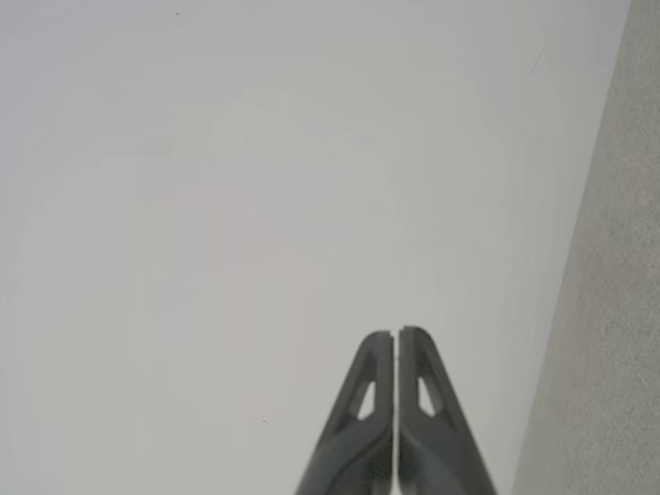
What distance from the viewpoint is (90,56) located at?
0.551 metres

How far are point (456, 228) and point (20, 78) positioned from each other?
1.548 ft

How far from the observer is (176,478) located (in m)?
0.804

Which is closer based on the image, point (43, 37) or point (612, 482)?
point (612, 482)

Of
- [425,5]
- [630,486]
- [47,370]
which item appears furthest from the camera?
[47,370]

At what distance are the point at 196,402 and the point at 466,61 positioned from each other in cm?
53.6

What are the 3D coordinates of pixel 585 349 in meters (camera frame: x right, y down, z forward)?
(0.173, 0.069, 0.357)

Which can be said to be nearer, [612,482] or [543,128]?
[612,482]

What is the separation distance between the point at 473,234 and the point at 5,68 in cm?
50.8

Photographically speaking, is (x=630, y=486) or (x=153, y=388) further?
(x=153, y=388)

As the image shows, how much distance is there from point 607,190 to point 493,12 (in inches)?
10.23

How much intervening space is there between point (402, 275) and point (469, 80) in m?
0.234

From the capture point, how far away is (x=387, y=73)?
54.9 cm

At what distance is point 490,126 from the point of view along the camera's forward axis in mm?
564

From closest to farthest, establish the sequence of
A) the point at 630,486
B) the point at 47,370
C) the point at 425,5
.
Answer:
the point at 630,486
the point at 425,5
the point at 47,370

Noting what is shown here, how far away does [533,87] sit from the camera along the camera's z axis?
542 millimetres

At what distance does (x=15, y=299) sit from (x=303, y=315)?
1.100ft

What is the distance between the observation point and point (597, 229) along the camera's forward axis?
34.9 cm

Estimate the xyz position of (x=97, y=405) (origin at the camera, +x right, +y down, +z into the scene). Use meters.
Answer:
(-0.301, 0.206, 0.747)

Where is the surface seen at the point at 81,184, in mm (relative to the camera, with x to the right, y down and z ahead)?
(-262, -68, 611)

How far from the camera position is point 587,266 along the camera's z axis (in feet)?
1.195

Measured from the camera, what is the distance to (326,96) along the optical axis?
56.2 cm

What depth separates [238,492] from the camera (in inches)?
32.07
